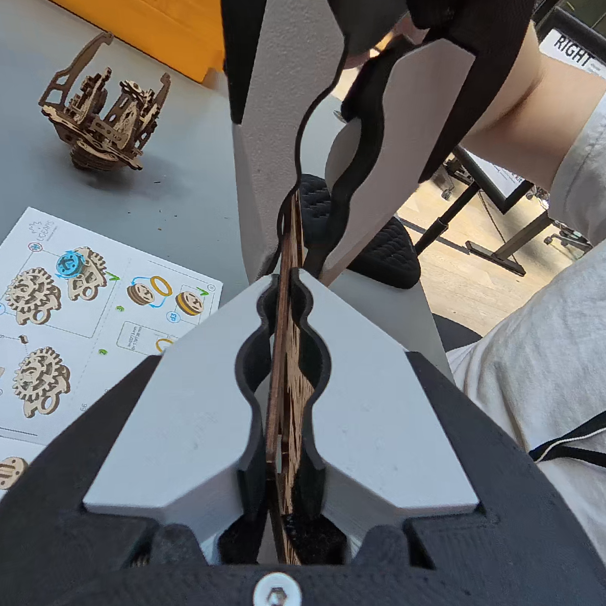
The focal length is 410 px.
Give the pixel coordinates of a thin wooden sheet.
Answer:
(290, 380)

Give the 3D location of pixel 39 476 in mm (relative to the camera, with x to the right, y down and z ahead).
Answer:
(-45, 29, 67)

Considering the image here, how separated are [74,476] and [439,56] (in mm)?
146

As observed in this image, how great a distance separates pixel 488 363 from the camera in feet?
1.398

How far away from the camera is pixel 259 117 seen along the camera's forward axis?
0.127 m

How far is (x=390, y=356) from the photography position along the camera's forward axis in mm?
95

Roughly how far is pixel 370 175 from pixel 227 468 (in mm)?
108

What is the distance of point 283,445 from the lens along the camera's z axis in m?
0.106

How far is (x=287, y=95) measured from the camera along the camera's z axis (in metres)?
0.126

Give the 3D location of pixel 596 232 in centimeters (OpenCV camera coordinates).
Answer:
(28.0, -6.6, 40.7)

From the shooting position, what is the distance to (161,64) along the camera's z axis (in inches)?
19.29

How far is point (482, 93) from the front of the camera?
138 mm

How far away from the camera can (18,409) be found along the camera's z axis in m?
0.199

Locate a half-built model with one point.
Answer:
(104, 109)
